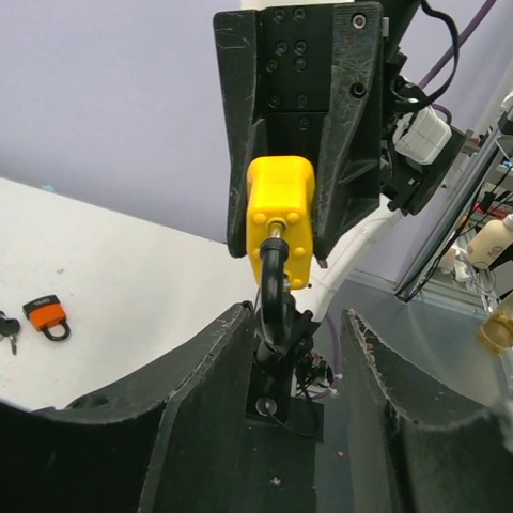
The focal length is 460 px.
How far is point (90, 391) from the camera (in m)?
0.614
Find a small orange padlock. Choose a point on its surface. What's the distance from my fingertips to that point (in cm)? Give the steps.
Where the fingertips would meet: at (294, 315), depth ≈ 14.9 cm
Small orange padlock: at (44, 310), depth ≈ 65.2 cm
Ahead = object depth - fingertip depth = 65.2 - 14.9 = 50.3 cm
Right of the fingertips ≈ -37.3 cm
Down from the fingertips ≈ 5.1 cm
Straight-line distance = √(ahead² + right² + down²) = √(50.3² + (-37.3)² + 5.1²) = 62.8 cm
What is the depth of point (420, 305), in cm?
98.0
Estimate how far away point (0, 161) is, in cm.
87.9
